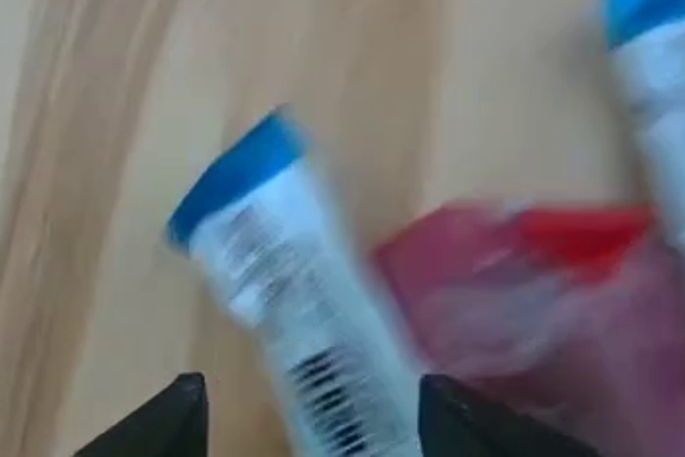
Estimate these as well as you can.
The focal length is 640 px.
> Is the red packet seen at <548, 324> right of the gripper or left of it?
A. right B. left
A. right
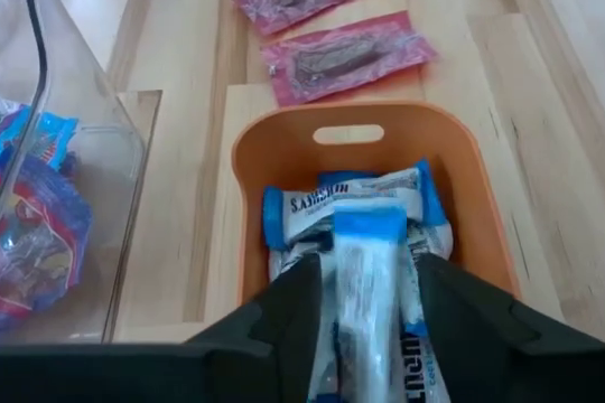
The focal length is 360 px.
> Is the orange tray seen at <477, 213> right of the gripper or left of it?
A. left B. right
B. right
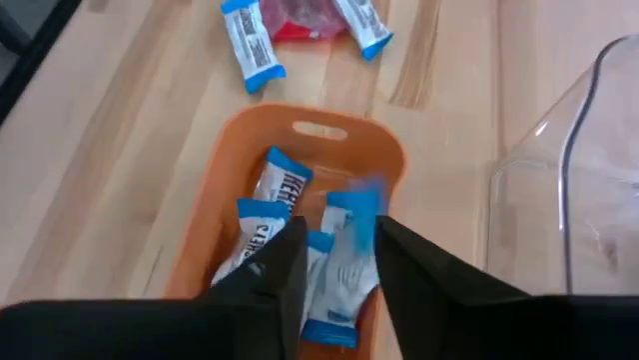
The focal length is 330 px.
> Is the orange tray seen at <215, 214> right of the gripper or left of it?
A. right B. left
B. left
